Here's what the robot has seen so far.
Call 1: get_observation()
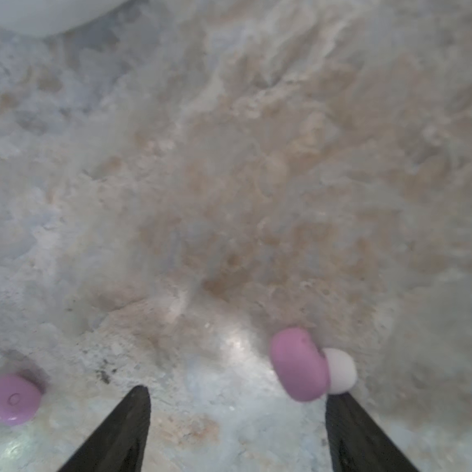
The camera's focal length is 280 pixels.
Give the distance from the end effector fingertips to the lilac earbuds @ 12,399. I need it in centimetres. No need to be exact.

9 cm

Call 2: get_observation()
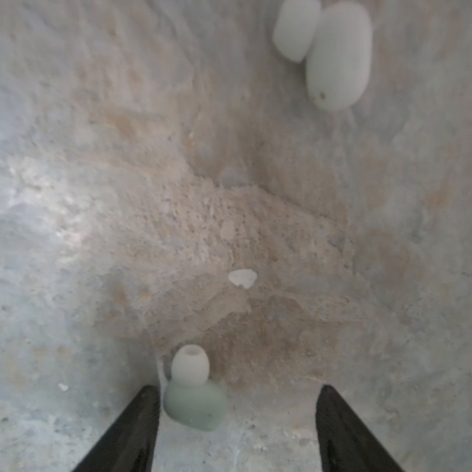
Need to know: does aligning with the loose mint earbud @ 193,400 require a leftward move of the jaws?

yep

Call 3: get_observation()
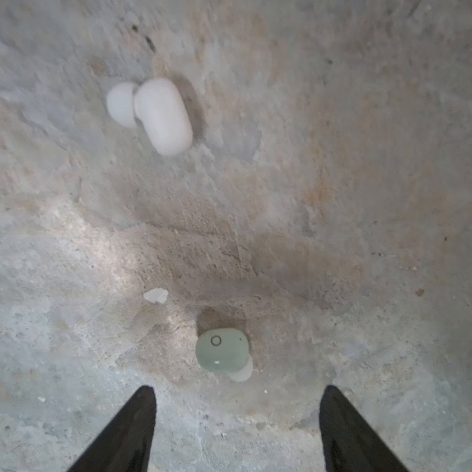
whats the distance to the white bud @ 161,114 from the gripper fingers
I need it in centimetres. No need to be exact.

9 cm

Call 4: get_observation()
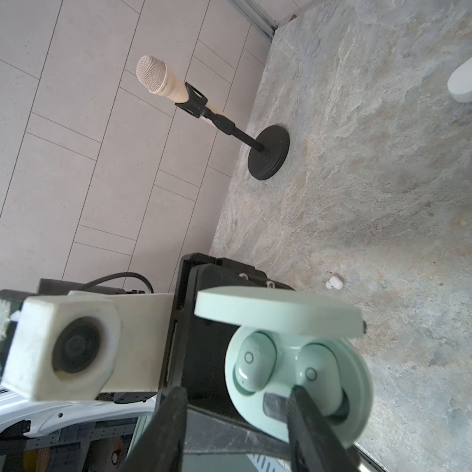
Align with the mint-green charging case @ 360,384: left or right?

right

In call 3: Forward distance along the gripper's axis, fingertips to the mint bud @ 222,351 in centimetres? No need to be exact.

2 cm

